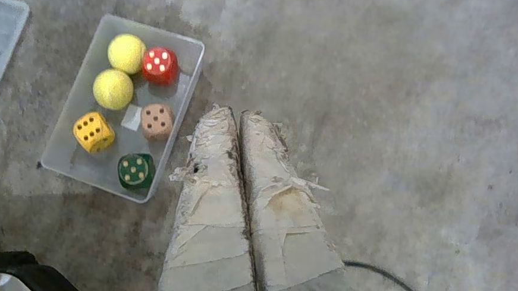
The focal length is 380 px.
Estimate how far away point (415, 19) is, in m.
0.67
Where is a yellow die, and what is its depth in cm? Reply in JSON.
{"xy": [92, 130], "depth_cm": 61.4}
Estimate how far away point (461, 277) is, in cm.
59.0
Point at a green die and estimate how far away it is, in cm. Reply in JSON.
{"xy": [134, 163], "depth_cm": 59.8}
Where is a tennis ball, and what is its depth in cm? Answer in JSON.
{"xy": [113, 85], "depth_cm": 62.2}
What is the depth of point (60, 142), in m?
0.66
